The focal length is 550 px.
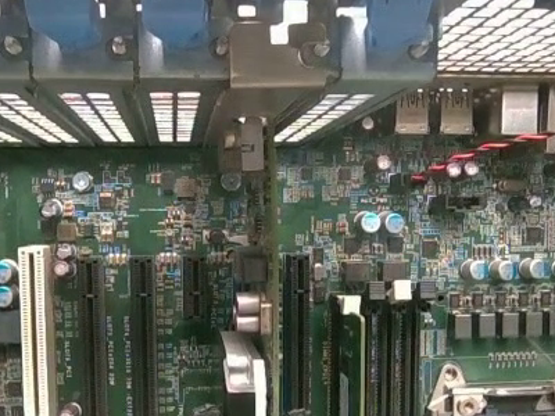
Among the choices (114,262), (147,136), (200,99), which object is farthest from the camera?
(114,262)

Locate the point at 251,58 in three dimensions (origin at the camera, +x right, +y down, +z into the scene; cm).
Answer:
(-0.5, -3.0, 11.2)

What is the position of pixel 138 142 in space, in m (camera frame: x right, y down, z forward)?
(-0.052, -0.025, 0.203)

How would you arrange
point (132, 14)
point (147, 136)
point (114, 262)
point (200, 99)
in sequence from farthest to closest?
point (114, 262)
point (147, 136)
point (200, 99)
point (132, 14)

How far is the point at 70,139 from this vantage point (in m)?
0.190

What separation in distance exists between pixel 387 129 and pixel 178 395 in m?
0.139

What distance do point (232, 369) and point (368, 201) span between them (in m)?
0.106

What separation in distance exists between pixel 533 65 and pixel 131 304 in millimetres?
168

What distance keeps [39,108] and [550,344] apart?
0.227 m

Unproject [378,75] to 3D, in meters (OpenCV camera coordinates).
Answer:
(0.021, -0.027, 0.119)

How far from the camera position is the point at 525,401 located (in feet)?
0.791

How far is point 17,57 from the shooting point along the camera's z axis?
0.343 feet

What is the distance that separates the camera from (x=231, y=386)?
148 millimetres

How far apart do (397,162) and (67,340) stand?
0.503ft

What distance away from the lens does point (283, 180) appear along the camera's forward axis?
226 mm

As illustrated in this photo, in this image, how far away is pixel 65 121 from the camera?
0.509 feet

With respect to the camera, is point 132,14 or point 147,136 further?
point 147,136

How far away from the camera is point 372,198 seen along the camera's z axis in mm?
232

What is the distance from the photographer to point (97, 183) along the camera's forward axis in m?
0.213

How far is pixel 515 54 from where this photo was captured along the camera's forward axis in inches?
7.15

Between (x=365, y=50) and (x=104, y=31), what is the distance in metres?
0.053

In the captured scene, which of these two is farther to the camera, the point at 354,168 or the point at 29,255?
the point at 354,168

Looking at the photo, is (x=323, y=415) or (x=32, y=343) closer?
(x=32, y=343)
